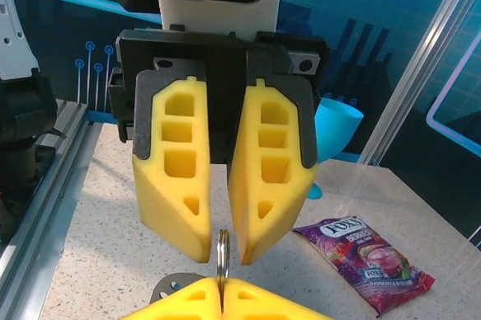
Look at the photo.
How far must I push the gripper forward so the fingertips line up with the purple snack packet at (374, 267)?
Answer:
approx. 26cm
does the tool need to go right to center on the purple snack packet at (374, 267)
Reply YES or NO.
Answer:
YES
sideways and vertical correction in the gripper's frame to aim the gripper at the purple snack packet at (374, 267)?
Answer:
right by 20cm, down by 22cm
